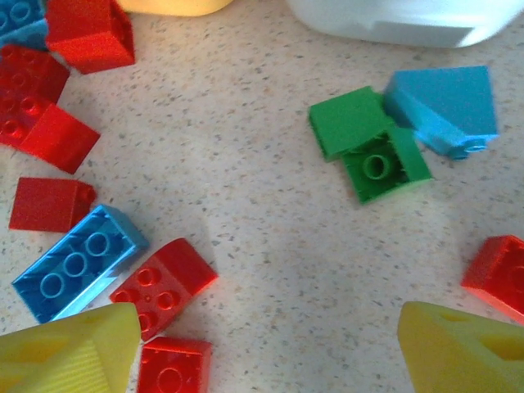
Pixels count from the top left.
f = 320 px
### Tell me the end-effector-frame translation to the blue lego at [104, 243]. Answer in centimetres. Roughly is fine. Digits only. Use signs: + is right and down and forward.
-9, 3, 8

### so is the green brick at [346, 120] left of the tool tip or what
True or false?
False.

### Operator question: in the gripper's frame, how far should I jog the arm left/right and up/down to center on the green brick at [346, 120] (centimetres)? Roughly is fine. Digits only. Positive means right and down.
5, -3

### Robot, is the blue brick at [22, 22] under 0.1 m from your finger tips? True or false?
False.

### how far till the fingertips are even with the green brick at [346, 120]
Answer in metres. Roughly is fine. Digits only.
0.11

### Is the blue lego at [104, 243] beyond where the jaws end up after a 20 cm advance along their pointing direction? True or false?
False.

